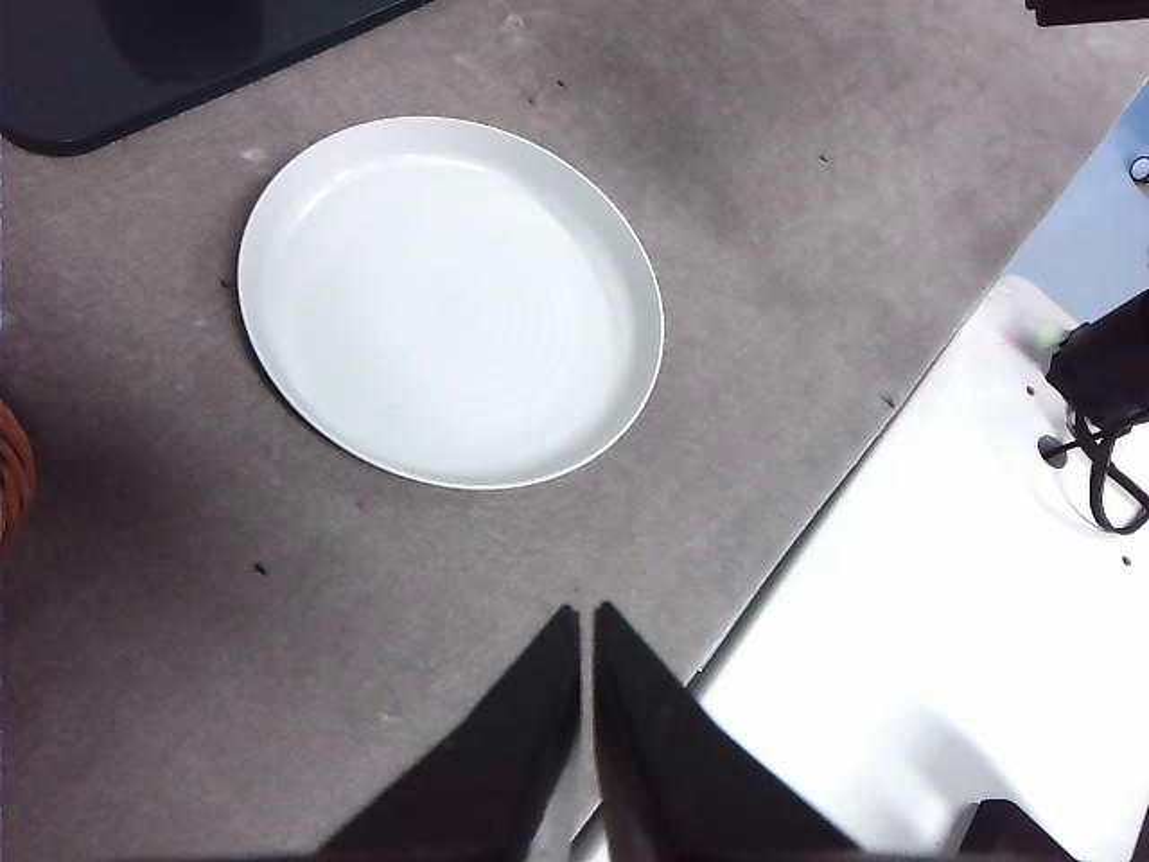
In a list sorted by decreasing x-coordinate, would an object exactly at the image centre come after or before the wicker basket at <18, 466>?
before
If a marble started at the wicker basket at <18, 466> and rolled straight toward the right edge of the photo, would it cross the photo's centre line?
yes
